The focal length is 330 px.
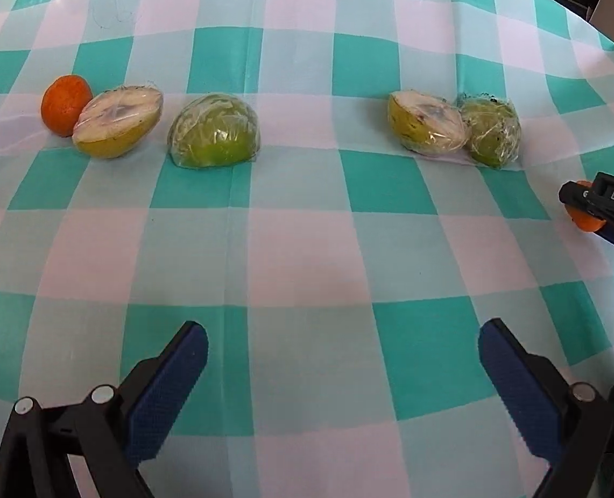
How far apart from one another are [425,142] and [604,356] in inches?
7.66

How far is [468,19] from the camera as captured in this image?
228 millimetres

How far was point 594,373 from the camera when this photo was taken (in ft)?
0.447

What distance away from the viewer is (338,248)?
169 mm

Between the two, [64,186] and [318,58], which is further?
[318,58]

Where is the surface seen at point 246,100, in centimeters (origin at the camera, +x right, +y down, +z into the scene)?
(-4.8, -11.1, 23.0)

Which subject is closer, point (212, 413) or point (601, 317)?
point (212, 413)

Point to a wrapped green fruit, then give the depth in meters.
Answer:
[492,134], 0.215 meters

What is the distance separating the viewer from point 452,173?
8.76 inches

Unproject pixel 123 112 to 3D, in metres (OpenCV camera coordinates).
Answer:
(-0.116, -0.081, 0.171)

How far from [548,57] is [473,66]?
10.7cm

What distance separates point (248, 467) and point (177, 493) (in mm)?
31

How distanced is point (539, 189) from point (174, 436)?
0.305m

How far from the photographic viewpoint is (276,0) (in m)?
0.213

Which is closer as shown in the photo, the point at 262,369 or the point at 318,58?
the point at 262,369

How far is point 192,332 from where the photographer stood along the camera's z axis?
100 millimetres

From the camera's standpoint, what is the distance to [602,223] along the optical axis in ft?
0.587

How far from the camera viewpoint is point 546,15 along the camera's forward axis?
224 millimetres
